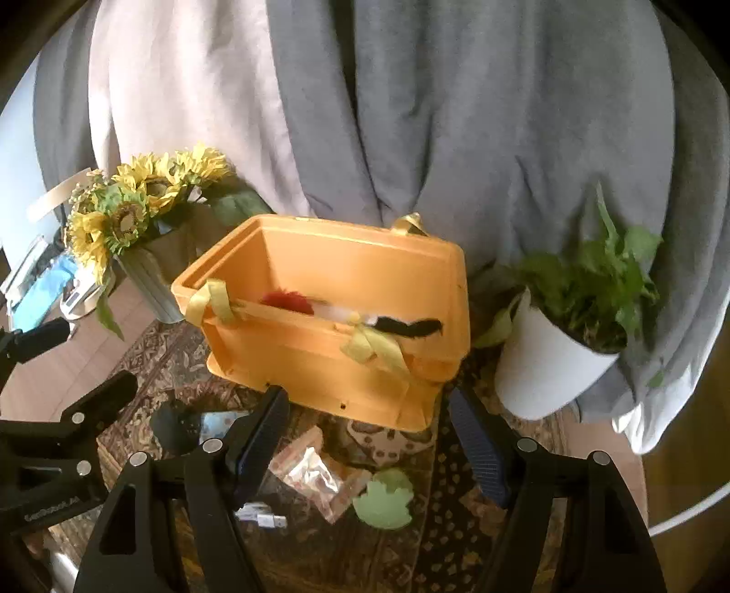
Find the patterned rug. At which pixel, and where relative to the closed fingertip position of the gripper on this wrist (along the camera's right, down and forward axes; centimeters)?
[183, 365], offset (-26.8, 3.8, 20.6)

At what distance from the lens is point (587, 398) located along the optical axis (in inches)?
11.68

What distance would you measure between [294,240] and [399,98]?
23.4cm

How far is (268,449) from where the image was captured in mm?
82

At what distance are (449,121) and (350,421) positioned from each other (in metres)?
0.345

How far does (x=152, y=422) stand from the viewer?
215mm

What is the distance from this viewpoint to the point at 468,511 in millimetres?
228

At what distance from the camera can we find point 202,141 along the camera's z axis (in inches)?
12.83

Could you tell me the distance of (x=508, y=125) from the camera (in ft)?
0.717

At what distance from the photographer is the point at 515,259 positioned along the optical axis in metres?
0.413

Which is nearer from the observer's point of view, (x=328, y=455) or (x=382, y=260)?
(x=328, y=455)

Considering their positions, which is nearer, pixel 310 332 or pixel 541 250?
pixel 310 332

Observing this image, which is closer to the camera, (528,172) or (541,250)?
(528,172)

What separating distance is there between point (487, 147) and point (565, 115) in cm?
12.2

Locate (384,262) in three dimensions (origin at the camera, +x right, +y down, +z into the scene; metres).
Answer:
(0.020, -0.066, 0.365)

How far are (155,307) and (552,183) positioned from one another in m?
0.605

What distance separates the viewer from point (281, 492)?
9.23 inches

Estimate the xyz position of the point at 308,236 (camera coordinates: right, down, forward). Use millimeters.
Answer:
(-83, -104, 364)
